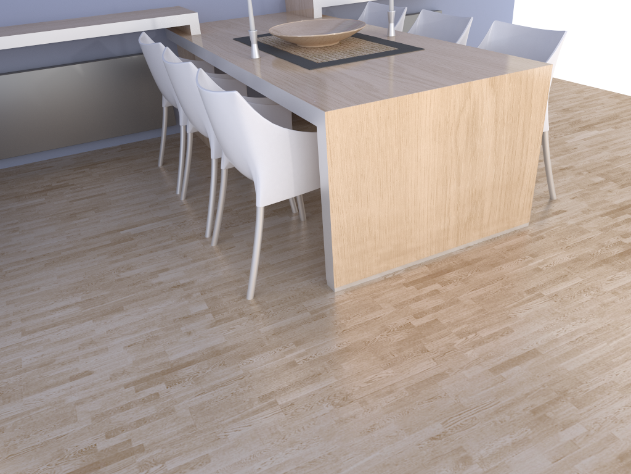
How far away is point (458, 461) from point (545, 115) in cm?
146

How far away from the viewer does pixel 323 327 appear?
195 centimetres

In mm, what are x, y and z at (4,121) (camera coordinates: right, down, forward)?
(-1923, -713, 3374)

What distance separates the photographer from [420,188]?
2101mm

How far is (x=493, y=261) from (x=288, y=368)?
1.00m

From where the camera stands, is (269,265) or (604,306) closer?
(604,306)

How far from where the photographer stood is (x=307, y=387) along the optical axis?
170 cm

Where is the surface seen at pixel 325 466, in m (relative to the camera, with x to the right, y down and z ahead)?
(0.03, 0.61, 1.45)

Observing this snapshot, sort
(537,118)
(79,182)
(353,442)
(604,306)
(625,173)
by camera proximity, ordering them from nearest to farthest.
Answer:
(353,442)
(604,306)
(537,118)
(625,173)
(79,182)

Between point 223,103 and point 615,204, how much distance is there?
6.33ft

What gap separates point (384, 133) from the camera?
6.29ft

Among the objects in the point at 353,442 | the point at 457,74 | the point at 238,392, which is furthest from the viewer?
the point at 457,74

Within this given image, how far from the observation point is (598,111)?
12.5 ft

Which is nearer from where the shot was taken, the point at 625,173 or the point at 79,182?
the point at 625,173

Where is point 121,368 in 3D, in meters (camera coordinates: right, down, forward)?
(-0.65, 0.44, 1.83)

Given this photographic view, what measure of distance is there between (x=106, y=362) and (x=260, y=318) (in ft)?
1.80

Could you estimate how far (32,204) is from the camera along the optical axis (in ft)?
9.95

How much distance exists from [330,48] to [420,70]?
65 centimetres

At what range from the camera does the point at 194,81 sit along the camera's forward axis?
7.53 ft

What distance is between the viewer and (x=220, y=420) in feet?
5.28

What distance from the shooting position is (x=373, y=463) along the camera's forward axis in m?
1.45

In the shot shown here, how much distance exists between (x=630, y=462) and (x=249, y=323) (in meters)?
1.23

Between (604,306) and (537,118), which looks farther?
(537,118)
